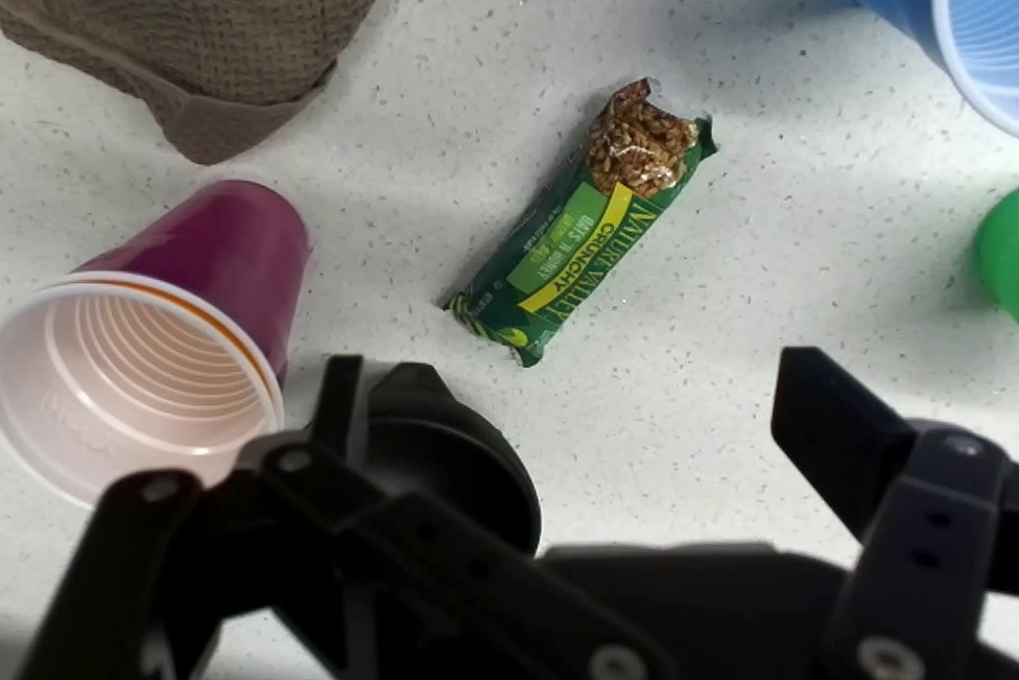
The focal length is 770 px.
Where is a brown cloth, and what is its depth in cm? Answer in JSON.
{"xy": [205, 15], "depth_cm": 25.0}
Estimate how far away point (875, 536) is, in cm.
9.1
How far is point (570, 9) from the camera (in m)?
0.286
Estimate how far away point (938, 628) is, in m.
0.075
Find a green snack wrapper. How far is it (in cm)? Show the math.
Pixel: (609, 197)
Opposite edges: (486, 337), (671, 114)
Size in the image = sqrt((671 - 486)**2 + (337 - 114)**2) = 290 px
Actual size ~ 11.8 cm
Depth = focal length * actual size / size in the image = 770 * 11.8 / 290 = 31.3 cm
